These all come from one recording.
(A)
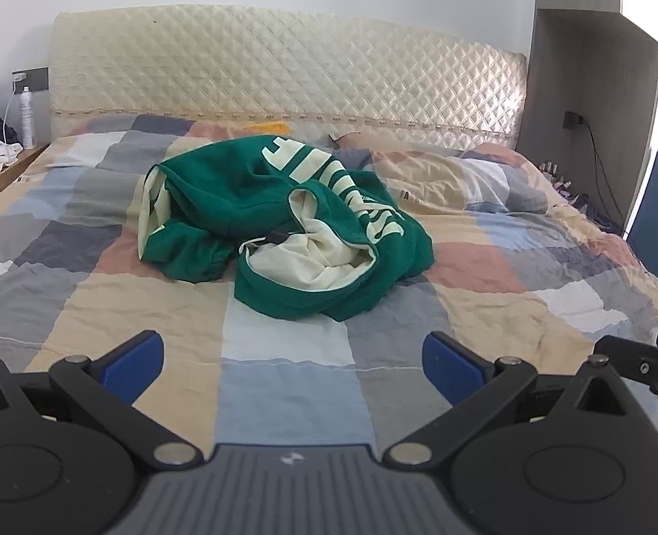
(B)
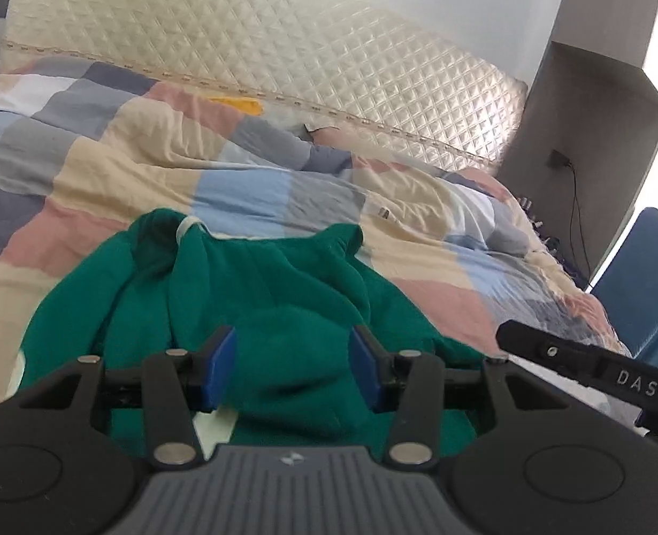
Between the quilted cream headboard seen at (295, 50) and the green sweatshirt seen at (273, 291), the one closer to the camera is the green sweatshirt.
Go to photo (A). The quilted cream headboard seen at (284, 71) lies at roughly one hundred twenty-two centimetres from the camera.
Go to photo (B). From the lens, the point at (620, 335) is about one hundred twenty-eight centimetres away.
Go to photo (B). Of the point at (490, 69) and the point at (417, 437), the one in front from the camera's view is the point at (417, 437).
